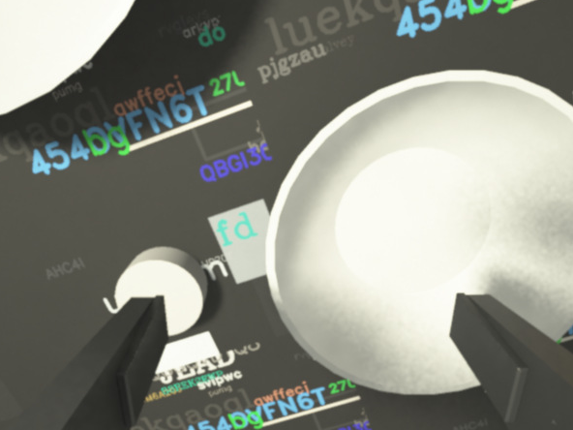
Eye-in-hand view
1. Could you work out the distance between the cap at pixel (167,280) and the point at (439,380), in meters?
0.126
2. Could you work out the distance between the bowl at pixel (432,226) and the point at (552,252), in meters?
0.048
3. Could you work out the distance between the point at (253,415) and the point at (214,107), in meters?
0.165
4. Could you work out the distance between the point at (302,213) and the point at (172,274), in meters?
0.064
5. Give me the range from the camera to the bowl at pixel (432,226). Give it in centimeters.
18.6
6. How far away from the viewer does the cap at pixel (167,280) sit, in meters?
0.181
